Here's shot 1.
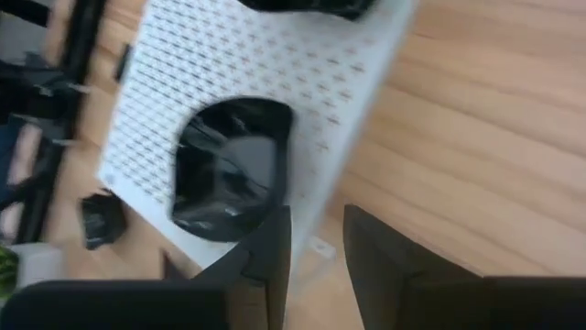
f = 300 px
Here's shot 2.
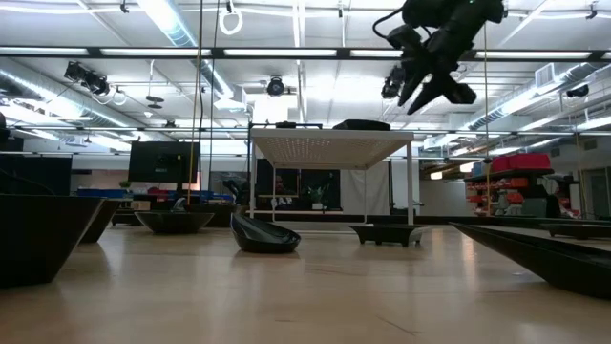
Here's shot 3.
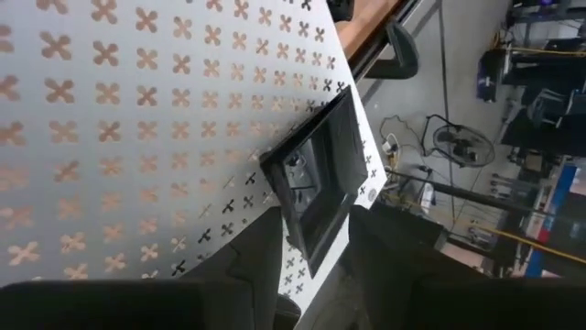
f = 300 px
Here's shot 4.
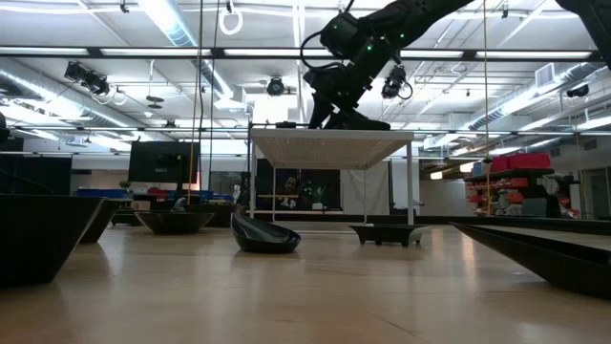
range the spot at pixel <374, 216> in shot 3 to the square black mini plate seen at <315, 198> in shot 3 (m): 0.066
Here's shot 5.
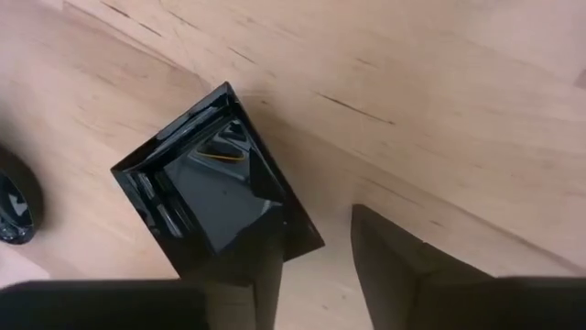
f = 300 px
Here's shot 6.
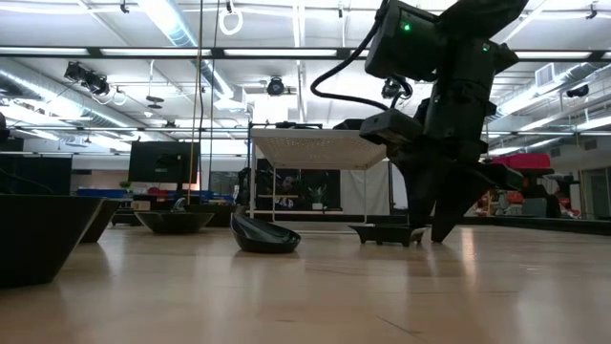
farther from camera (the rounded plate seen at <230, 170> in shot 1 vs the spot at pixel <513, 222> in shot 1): spot at pixel <513, 222> in shot 1
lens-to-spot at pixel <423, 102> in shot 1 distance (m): 0.275
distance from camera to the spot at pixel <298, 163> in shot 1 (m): 0.182
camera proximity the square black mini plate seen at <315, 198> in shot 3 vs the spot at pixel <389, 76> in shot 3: square black mini plate seen at <315, 198> in shot 3
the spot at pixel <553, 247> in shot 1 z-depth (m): 0.229
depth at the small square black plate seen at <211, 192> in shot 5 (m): 0.117
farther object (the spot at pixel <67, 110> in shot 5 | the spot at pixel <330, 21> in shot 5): spot at pixel <67, 110> in shot 5
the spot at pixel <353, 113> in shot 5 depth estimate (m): 0.104
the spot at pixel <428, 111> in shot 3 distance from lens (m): 2.745
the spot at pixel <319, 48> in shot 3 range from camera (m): 0.146
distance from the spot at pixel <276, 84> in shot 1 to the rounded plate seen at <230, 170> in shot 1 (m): 0.064
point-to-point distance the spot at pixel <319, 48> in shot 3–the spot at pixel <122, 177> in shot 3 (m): 0.105
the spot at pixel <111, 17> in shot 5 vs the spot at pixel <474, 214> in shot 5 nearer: spot at pixel <474, 214> in shot 5
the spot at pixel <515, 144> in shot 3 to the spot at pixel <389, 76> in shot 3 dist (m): 4.785
